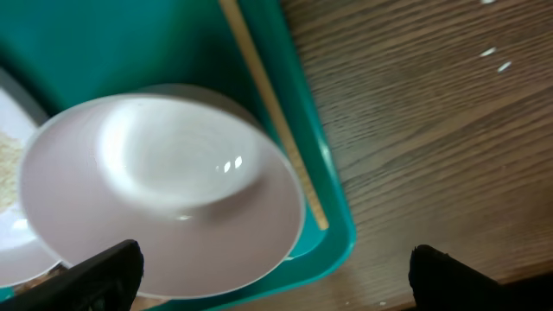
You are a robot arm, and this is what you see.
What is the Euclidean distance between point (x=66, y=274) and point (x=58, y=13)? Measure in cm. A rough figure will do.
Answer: 11
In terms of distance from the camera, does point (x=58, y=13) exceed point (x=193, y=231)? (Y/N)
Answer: N
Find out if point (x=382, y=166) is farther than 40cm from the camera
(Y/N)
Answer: N
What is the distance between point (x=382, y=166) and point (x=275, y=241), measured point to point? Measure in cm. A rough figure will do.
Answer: 8
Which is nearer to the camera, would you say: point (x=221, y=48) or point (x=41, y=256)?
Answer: point (x=221, y=48)
